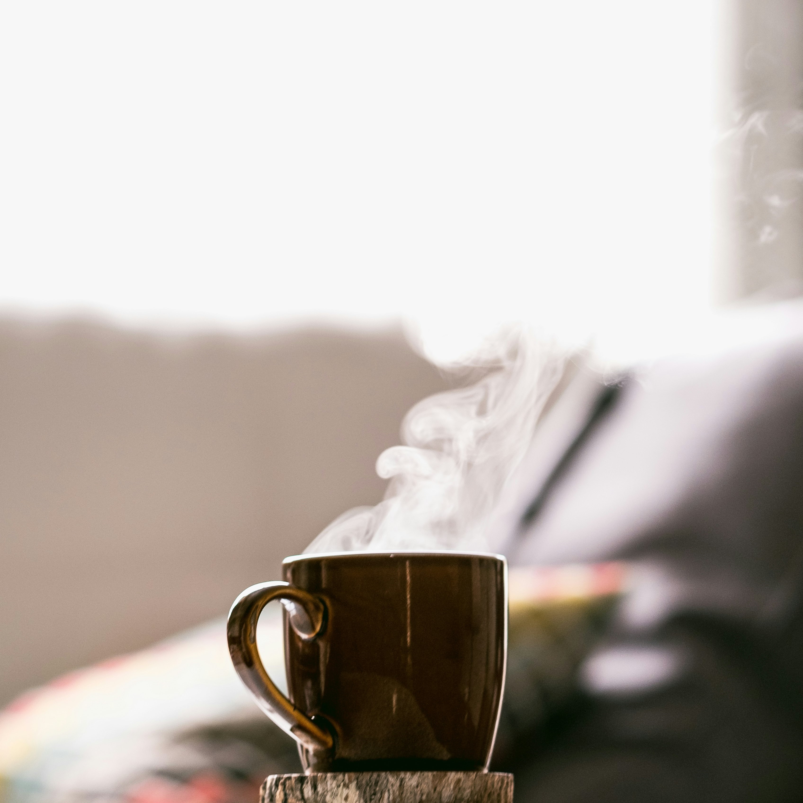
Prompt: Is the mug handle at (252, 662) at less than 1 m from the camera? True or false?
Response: True.

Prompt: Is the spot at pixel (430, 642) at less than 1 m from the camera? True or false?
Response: True.

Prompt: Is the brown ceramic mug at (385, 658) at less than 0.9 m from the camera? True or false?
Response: True.

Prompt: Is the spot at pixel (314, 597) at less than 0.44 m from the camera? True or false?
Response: False.

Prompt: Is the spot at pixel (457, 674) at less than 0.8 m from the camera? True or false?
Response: True.

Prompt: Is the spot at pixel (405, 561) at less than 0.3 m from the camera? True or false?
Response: False.

